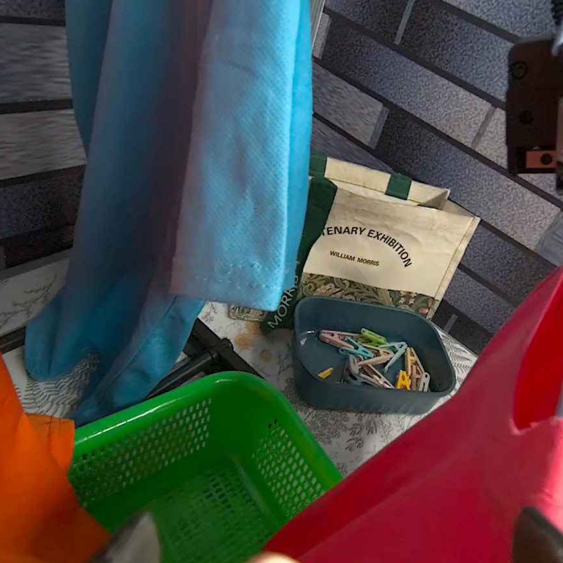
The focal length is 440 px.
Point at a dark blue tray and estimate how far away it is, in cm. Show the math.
Position in the image: (307, 313)
Endpoints: (371, 413), (380, 306)
Apparent span = sqrt((380 - 371)**2 + (413 - 306)**2) = 107 px
Real span ~ 17.0 cm
Depth = focal length * real span / apparent span = 440 * 17.0 / 107 = 69.9 cm
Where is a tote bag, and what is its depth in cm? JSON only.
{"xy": [382, 246], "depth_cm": 64.2}
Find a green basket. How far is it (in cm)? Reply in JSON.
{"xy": [198, 467], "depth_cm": 48.2}
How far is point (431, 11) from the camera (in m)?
0.719
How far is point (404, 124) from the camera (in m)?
0.810
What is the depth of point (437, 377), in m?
0.672
